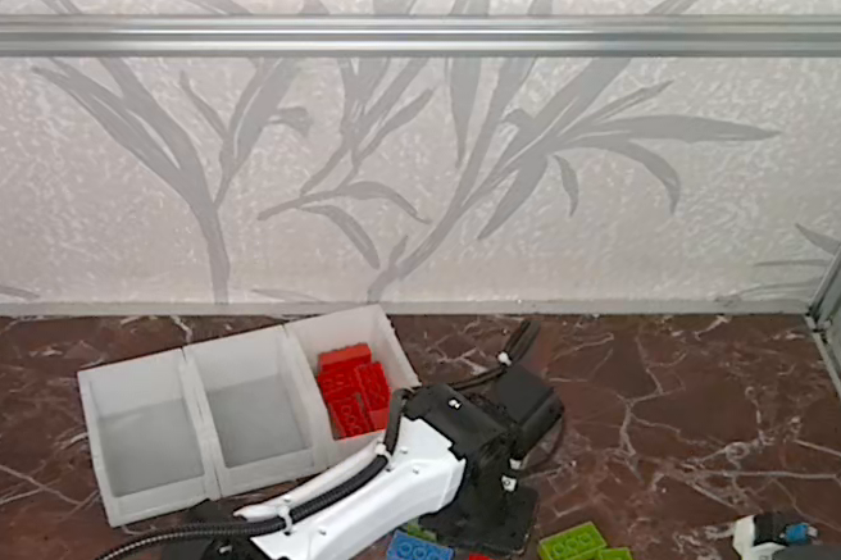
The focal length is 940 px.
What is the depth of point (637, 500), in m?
1.051
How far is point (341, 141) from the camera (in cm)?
108.5
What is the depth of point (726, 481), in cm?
106.8
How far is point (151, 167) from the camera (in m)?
1.106
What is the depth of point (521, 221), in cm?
117.9
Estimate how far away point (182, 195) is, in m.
1.138
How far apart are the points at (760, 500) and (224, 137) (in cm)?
72.9
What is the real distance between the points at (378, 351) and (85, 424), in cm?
35.6
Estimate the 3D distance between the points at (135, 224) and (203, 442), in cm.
32.4
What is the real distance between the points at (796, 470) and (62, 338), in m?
0.901
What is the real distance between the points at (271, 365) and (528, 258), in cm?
36.7
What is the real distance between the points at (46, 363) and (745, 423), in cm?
85.4
